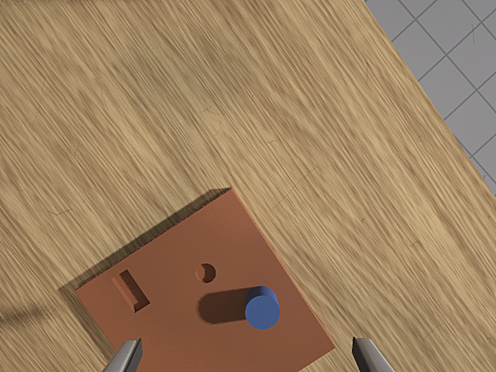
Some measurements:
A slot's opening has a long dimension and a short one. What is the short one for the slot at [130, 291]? around 1.2 centimeters
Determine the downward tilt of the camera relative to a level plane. around 87°
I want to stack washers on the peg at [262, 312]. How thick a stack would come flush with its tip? around 1.7 centimeters
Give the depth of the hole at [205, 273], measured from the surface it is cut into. around 0.4 centimeters
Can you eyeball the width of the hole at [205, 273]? around 1.3 centimeters
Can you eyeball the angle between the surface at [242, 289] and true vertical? around 89°
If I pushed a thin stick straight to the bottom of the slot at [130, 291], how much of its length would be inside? around 0.5 centimeters
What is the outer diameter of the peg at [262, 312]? around 2.1 centimeters
